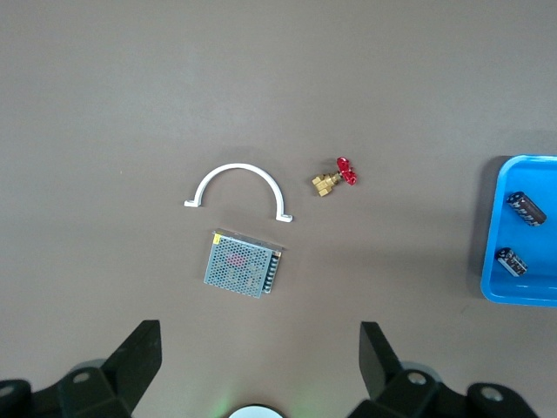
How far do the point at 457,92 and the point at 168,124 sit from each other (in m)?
0.513

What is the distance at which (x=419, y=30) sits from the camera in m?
0.559

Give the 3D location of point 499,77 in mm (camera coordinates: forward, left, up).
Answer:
(563, -367, 227)

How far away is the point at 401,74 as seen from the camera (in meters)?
0.573

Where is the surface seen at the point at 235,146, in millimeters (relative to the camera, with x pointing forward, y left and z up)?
(617, 84, 120)

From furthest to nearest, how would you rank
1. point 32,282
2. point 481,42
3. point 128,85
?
point 32,282
point 128,85
point 481,42

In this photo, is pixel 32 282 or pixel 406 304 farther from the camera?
pixel 32 282

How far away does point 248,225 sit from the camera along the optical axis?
2.106 feet

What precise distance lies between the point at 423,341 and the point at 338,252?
0.247m

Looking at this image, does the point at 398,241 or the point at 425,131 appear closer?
the point at 425,131

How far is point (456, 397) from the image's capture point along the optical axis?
0.338ft

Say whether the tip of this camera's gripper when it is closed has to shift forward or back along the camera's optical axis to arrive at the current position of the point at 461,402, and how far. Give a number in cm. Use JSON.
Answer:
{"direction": "back", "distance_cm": 6.4}

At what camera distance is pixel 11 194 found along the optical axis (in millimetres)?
665

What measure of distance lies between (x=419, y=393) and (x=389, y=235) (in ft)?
1.806

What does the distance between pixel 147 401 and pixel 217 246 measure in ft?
1.335

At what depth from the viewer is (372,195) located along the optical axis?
2.012 ft

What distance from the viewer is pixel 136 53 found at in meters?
0.600

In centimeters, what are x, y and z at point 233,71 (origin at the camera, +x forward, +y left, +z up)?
(59.4, 8.4, 24.9)

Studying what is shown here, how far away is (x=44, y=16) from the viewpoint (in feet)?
1.971

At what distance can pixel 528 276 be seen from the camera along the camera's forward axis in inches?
24.16

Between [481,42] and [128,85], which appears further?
[128,85]

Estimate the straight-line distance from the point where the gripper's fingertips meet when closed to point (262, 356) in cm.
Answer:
57.3

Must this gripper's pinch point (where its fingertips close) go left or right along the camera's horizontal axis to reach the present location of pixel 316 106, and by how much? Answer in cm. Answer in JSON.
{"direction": "right", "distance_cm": 7.2}

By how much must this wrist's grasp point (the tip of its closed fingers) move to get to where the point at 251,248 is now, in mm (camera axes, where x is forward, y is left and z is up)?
(448, 43, -3)

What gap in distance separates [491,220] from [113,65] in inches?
28.47

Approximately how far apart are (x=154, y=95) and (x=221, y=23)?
173mm

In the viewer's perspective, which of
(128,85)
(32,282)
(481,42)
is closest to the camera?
(481,42)
